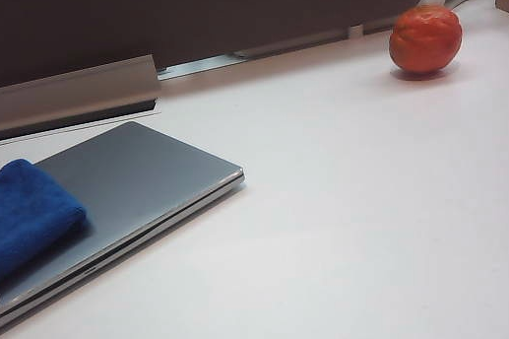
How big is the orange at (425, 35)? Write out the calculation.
Actual span ≈ 7.7 cm
Endpoints: (425, 5), (425, 74)
Apparent span = 74 - 5 = 69 px
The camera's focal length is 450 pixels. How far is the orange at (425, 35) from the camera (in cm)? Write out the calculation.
Depth = focal length * actual span / apparent span = 450 * 7.7 / 69 = 50.2 cm
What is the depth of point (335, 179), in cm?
40.1
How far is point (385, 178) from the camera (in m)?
0.39
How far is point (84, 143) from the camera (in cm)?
54.9
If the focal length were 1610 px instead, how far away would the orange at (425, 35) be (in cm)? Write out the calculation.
Depth = focal length * actual span / apparent span = 1610 * 7.7 / 69 = 179.7 cm
